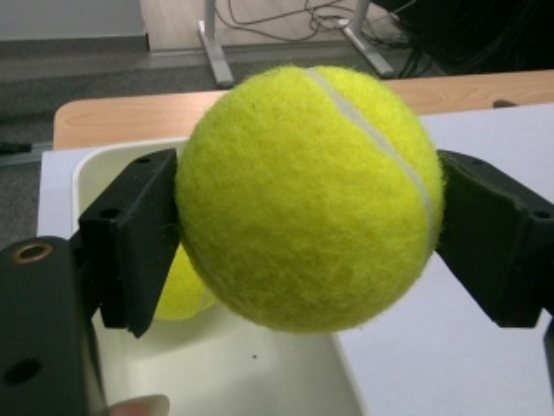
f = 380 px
The tennis ball at <309, 198>: more than 0.04 m from the lens or not?
Yes
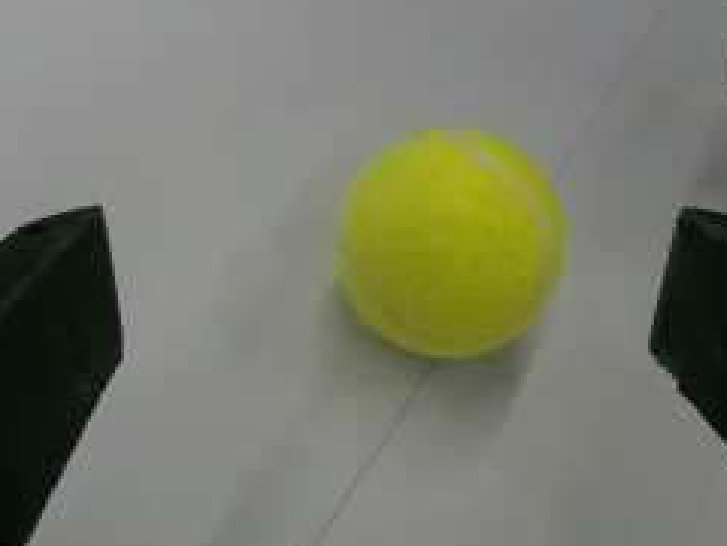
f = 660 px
The ball at <452, 241>: more than 0.09 m from the lens or not?
Yes
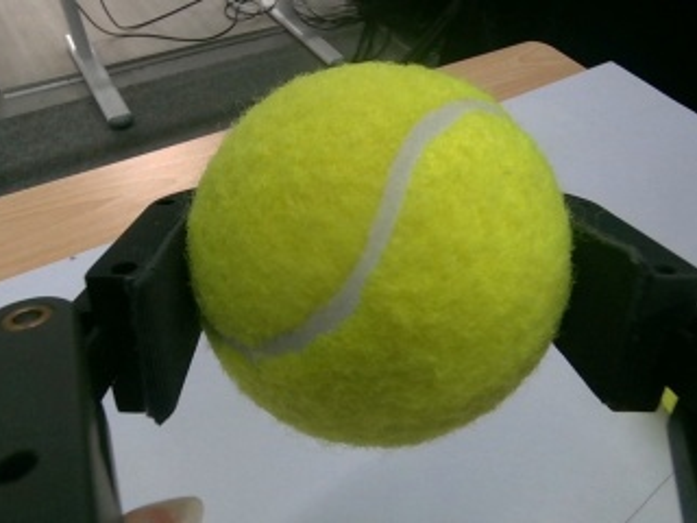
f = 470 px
The held tennis ball at <380, 253>: more than 0.1 m from the lens or not?
No
